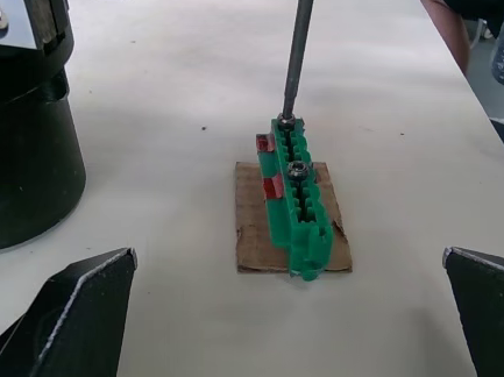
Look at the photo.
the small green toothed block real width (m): 0.014
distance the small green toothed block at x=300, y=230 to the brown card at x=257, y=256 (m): 0.015
